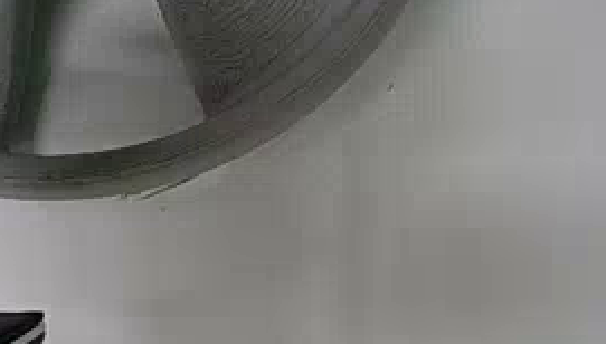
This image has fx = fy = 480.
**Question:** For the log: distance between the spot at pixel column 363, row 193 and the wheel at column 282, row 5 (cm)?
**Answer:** 8.5

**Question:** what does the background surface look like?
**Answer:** plain, pale grey-white

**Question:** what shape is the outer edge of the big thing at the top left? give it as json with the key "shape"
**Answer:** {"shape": "curved"}

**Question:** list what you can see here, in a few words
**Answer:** part of a grey wheel-like object, a black piece with a pale stripe

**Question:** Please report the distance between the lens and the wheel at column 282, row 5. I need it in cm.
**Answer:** 18.3

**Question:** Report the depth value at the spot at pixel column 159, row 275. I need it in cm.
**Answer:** 20.1

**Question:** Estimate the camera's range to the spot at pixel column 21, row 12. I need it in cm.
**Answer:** 17.9

